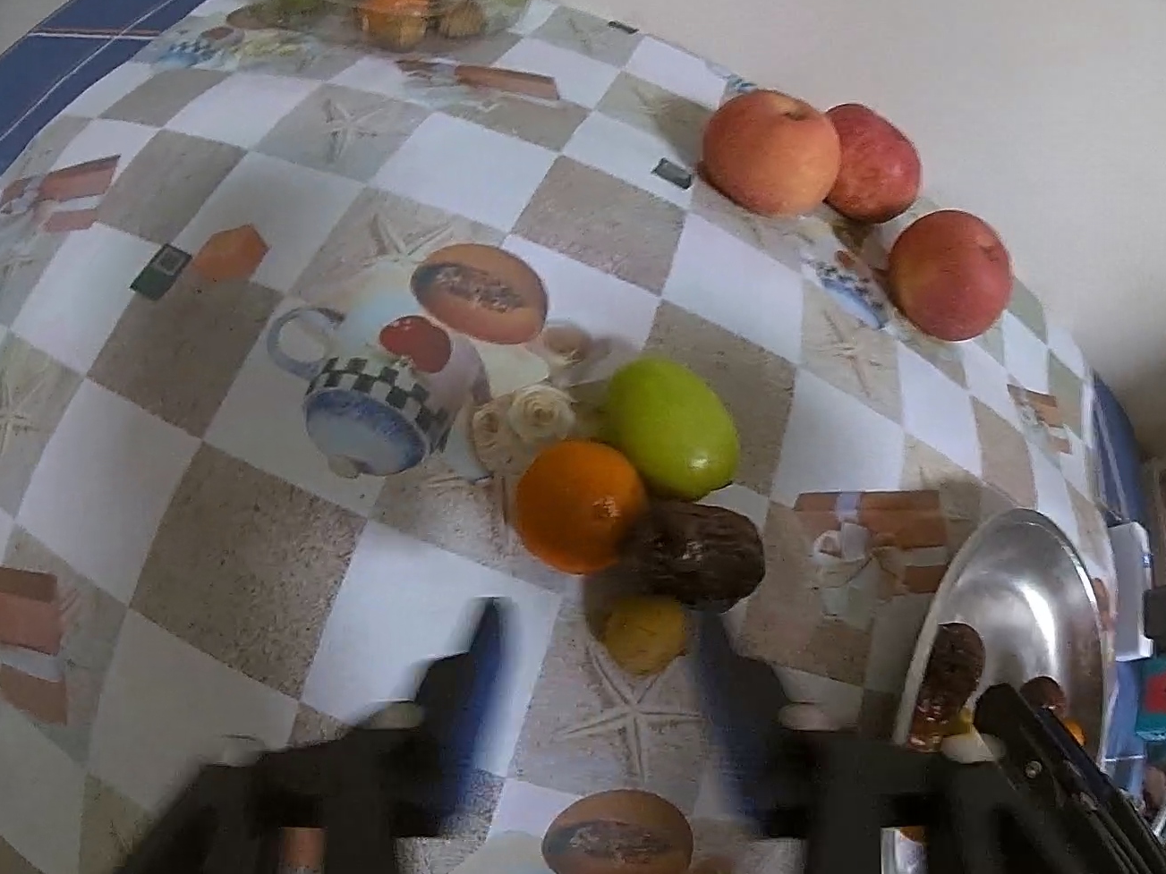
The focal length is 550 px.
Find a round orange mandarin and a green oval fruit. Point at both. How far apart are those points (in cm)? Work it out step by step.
Round orange mandarin: at (580, 505), depth ≈ 14.9 cm
Green oval fruit: at (669, 425), depth ≈ 16.3 cm
Difference in the image plane ≈ 3.5 cm
Depth difference = 16.3 - 14.9 = 1.4 cm
Distance = sqrt(difference in the image plane^2 + depth difference^2) = sqrt(3.5^2 + 1.4^2) = 3.8 cm
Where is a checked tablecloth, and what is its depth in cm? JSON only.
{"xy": [182, 420], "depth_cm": 14.7}
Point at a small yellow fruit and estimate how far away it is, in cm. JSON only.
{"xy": [645, 633], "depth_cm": 15.2}
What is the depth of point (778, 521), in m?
0.203
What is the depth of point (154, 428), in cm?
14.2
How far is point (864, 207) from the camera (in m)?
0.273
